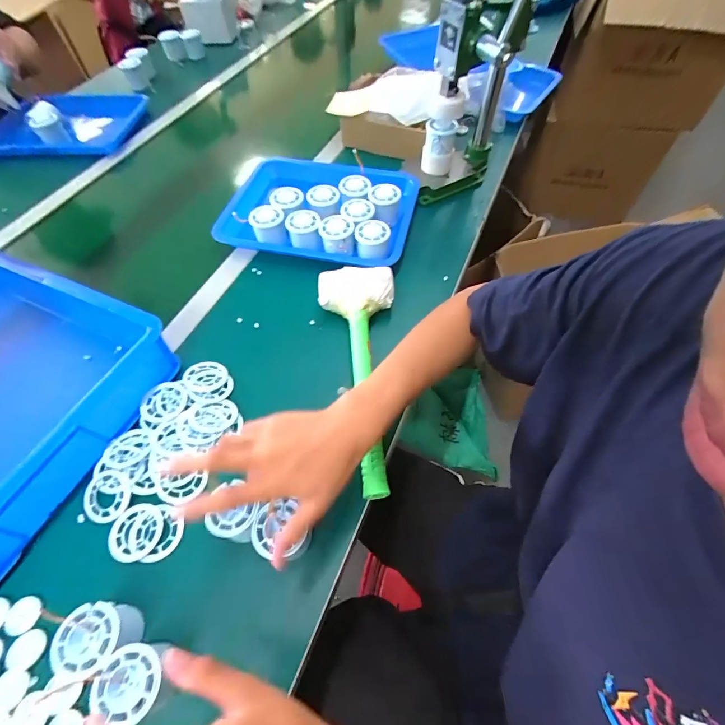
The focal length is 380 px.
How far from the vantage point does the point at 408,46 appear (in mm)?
967

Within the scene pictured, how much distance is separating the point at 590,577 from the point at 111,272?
1.362 meters

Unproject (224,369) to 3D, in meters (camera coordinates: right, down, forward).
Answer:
(-0.197, 0.010, 0.545)

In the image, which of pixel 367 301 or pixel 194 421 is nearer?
pixel 194 421

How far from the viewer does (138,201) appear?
114.8 centimetres

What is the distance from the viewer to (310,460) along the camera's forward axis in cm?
34.5

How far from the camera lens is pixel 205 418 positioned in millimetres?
490

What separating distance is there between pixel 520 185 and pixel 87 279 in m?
1.577

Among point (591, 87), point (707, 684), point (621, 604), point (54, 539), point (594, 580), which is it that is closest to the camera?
point (707, 684)

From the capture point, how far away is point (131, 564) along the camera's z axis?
16.08 inches

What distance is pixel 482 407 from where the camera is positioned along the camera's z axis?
1263mm

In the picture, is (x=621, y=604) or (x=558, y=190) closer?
(x=621, y=604)

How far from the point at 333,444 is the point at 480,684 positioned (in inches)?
12.77

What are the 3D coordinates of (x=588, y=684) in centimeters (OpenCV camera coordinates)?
(16.1, 22.9, 27.2)

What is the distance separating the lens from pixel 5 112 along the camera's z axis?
88.0cm

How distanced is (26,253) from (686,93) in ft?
7.287

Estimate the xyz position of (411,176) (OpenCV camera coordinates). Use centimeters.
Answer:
(9.5, -36.2, 74.1)

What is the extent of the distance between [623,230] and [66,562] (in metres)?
1.454

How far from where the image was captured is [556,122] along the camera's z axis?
4.544ft

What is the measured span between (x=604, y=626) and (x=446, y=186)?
0.694m

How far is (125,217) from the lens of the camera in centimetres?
114.4

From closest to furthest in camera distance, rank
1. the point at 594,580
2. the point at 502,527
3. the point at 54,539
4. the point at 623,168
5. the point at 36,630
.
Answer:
the point at 594,580 → the point at 36,630 → the point at 54,539 → the point at 502,527 → the point at 623,168

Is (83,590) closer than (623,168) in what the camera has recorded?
Yes
